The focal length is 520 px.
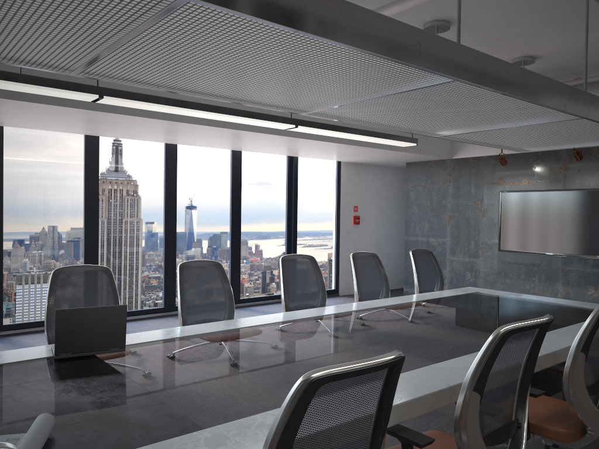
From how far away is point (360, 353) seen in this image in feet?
9.83

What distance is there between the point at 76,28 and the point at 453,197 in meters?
7.64

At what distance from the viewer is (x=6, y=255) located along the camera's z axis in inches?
252

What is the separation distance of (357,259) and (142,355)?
281 centimetres

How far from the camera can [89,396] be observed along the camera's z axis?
2252mm

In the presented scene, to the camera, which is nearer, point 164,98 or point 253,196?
point 164,98

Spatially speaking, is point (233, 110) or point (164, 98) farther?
point (233, 110)

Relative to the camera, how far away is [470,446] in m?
2.00

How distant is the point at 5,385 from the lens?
7.78 feet

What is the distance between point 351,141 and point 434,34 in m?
4.73

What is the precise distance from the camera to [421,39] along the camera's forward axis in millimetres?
2600

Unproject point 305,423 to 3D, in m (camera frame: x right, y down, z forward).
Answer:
(0.02, 0.56, 1.46)

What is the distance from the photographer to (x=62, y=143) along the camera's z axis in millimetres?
6777

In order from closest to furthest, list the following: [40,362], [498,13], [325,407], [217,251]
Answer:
[325,407] → [40,362] → [498,13] → [217,251]

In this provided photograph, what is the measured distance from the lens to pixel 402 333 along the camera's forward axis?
353 centimetres

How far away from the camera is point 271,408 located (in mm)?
2134

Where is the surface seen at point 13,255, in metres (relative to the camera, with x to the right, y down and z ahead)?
(-3.56, 0.38, 6.45)

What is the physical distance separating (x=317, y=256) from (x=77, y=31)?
299 inches

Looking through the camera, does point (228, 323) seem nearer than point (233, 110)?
Yes

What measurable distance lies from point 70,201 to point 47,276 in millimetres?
1021

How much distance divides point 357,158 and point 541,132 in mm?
4657

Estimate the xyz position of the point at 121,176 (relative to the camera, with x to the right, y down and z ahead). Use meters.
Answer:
(-2.50, -0.67, 7.28)

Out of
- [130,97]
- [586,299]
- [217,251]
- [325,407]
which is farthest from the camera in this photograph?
[217,251]
